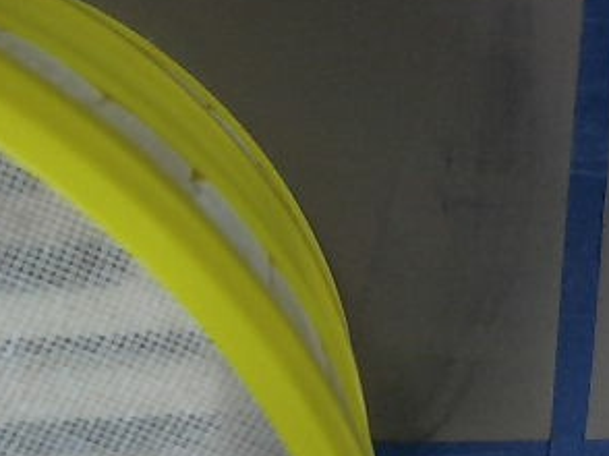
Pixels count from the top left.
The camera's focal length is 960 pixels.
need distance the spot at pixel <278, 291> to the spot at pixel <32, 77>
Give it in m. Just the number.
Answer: 0.040
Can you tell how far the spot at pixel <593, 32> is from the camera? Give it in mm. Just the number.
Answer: 238
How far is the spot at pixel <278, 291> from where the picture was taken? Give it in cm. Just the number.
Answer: 12.5
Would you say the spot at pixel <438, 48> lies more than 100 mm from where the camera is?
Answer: Yes.
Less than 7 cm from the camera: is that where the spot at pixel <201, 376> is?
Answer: No.
